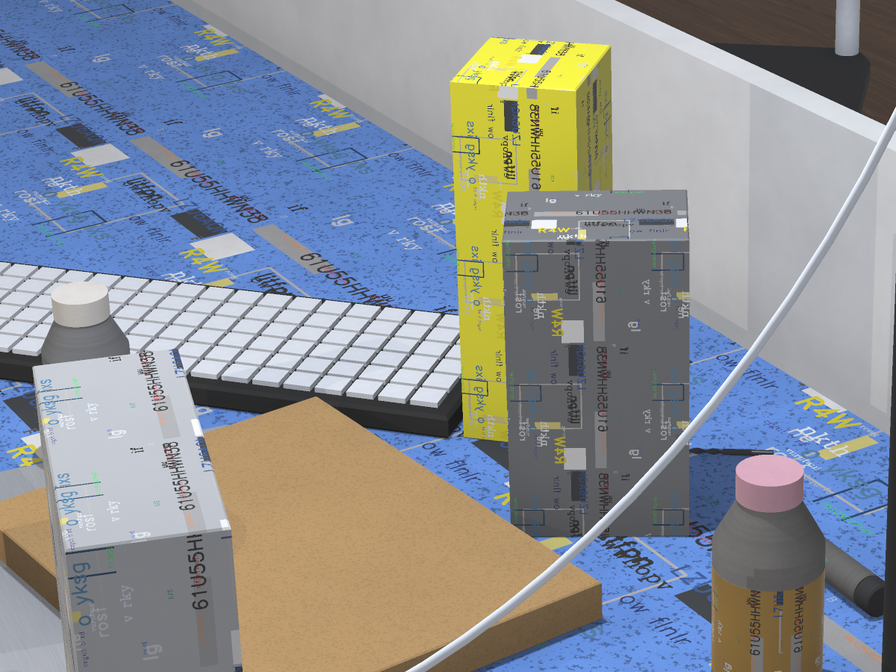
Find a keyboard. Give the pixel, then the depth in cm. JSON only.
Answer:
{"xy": [261, 346], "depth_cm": 156.9}

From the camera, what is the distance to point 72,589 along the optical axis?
95.9cm

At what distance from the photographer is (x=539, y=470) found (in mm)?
1373

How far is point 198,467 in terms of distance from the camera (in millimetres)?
1004

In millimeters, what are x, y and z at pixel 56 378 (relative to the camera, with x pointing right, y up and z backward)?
(-155, -17, -1078)

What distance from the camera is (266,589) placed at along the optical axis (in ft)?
4.292

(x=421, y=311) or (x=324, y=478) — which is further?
(x=421, y=311)

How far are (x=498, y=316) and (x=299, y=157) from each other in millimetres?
463

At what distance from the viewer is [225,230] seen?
1771mm

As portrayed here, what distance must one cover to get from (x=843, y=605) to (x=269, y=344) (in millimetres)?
408

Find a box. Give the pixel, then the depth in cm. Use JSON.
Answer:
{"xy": [596, 359], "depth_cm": 134.4}

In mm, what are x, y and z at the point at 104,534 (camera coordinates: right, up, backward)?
(-121, -70, -961)

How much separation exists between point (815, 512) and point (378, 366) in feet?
0.909

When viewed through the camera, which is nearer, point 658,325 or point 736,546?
point 736,546

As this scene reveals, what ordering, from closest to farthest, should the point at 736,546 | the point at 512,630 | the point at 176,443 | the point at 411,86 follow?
the point at 176,443 < the point at 736,546 < the point at 512,630 < the point at 411,86

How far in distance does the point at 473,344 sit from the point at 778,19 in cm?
338.9

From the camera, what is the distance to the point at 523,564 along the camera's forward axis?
4.332 feet

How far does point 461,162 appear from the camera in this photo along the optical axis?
1.422 m

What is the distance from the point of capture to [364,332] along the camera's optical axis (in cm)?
158.2
